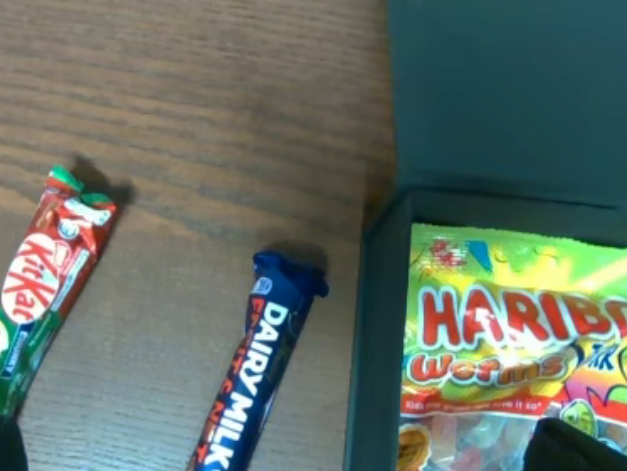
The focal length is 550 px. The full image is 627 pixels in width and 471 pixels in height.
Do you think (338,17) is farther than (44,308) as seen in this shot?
Yes

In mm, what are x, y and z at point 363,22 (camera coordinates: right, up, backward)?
(26, 114, -301)

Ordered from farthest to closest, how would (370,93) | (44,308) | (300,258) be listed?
(370,93) > (300,258) > (44,308)

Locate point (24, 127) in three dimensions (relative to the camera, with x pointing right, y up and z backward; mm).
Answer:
(-151, 57, -275)

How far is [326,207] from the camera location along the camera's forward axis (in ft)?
0.909

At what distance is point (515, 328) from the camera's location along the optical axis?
0.796 ft

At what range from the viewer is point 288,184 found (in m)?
0.278

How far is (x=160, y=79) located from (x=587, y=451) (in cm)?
26.3

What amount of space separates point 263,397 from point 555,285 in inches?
5.43

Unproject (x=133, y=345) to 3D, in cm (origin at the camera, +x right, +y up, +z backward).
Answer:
(-8.7, -5.3, -25.6)

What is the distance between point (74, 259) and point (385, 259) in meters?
0.142

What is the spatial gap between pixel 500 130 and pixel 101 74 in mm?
201

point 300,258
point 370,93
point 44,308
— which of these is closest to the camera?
point 44,308

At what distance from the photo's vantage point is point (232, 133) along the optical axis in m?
0.282

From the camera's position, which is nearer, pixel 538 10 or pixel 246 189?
pixel 246 189

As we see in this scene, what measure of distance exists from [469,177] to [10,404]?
220 millimetres

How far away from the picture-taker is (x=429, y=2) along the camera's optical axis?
0.965 feet

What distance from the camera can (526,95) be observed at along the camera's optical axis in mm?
238

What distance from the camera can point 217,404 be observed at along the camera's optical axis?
22.9cm

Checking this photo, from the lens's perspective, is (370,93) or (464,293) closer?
(464,293)

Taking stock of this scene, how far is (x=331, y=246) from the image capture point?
0.273 m

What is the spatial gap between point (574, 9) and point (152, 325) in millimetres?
275

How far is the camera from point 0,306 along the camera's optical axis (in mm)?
227
